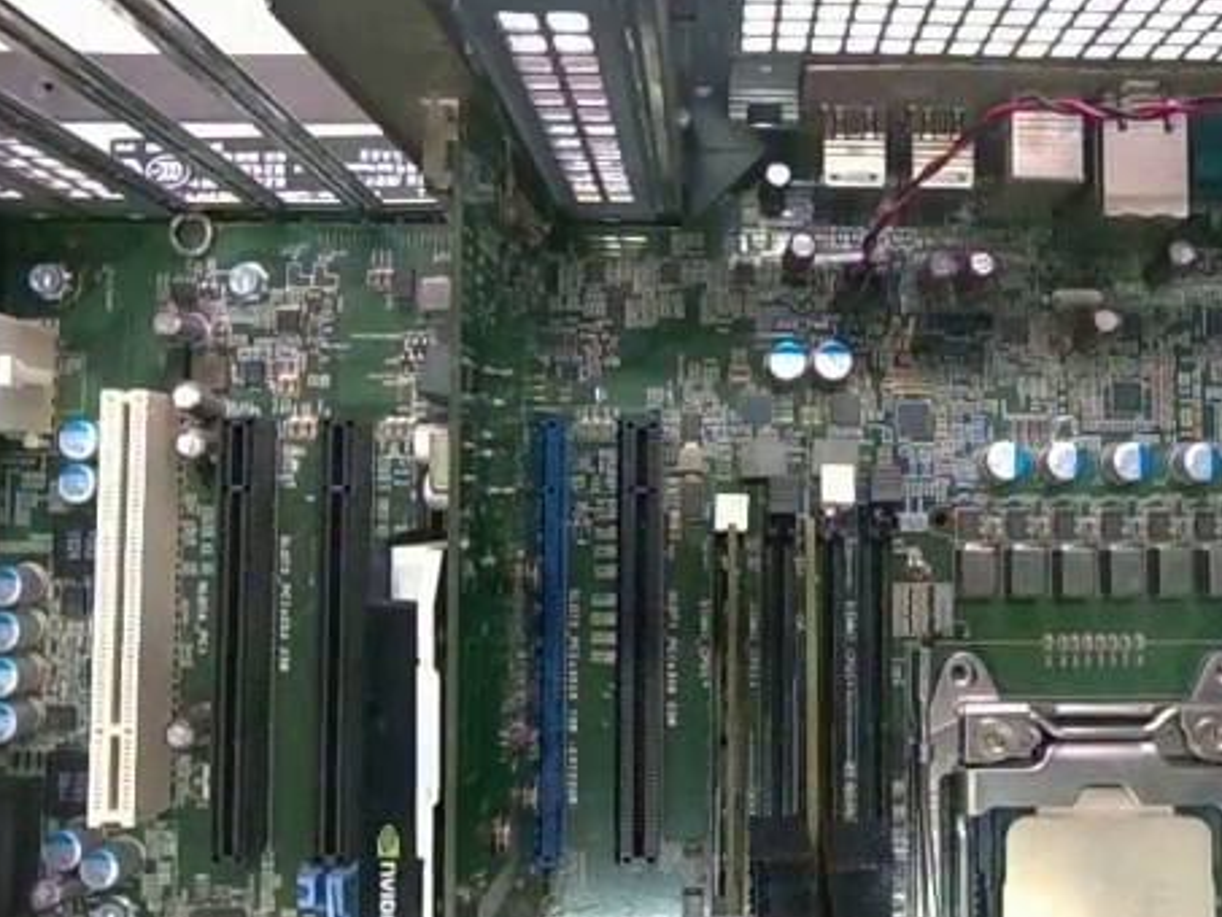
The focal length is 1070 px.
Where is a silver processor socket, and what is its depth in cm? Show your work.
Location: (1104, 832)
Endpoints: (1005, 885), (1215, 876)
Size in the image = sqrt((1215 - 1005)**2 + (885 - 876)**2) = 210 px
True size ~ 4.3 cm
Distance from the camera = focal length * true size / size in the image = 1070 * 4.3 / 210 = 21.9 cm
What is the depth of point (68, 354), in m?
0.22
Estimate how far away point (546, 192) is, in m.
0.21
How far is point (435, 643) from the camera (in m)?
0.15
